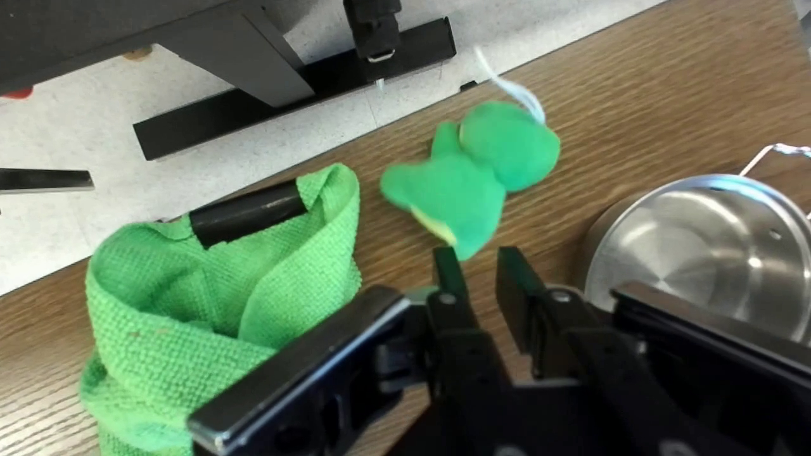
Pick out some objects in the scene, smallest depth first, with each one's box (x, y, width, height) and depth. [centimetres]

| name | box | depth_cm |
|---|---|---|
| green cloth | [80, 165, 281, 291] | 15.4 |
| green plush toy | [381, 56, 179, 204] | 19.1 |
| stainless steel pot | [577, 174, 234, 169] | 20.2 |

